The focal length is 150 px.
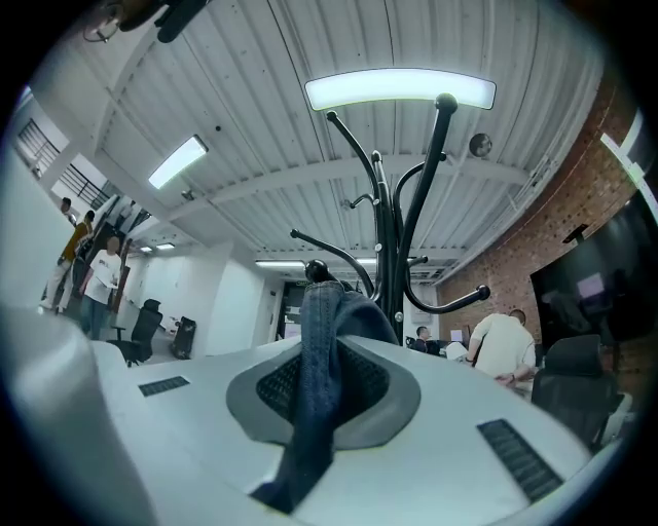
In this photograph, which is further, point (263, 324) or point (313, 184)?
point (263, 324)

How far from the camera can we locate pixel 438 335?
3.191 meters

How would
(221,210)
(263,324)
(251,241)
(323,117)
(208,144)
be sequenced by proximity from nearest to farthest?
(323,117), (208,144), (221,210), (251,241), (263,324)

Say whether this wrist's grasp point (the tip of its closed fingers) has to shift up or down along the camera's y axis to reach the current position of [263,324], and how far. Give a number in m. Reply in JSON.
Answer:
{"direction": "down", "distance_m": 1.862}

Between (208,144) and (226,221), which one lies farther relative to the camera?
(226,221)

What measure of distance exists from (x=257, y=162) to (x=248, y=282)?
9.909 ft

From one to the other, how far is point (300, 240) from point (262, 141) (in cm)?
209.4

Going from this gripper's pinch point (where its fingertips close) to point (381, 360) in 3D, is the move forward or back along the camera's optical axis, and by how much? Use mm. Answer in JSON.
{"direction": "back", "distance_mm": 30}

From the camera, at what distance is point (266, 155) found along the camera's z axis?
148.7 cm

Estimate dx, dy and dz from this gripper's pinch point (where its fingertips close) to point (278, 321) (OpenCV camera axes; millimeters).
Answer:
(-1656, 1972, 4618)

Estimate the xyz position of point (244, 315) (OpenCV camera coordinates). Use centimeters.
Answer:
(-213.0, 143.1, 348.6)

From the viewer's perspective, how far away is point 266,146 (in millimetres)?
1383

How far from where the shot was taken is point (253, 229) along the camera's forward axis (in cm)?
296.3

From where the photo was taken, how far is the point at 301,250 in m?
3.627

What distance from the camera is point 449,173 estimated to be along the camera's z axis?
1.196 m

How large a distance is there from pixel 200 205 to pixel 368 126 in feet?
8.335

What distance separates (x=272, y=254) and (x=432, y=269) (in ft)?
13.010

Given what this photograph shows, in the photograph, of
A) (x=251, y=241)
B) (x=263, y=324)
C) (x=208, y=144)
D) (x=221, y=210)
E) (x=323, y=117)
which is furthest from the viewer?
(x=263, y=324)

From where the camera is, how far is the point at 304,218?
2.515 m

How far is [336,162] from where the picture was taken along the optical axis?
4.897 feet

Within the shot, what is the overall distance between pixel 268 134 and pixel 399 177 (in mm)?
1488

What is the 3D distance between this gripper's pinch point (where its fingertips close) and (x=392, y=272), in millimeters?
141

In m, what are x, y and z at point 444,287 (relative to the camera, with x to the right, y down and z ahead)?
(2.855, 0.699, 3.301)

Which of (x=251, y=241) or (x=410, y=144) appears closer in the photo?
(x=410, y=144)

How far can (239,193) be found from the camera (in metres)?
1.767

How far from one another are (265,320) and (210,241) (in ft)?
8.849

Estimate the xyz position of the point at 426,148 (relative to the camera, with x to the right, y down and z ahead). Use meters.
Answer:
(0.979, -1.118, 1.222)
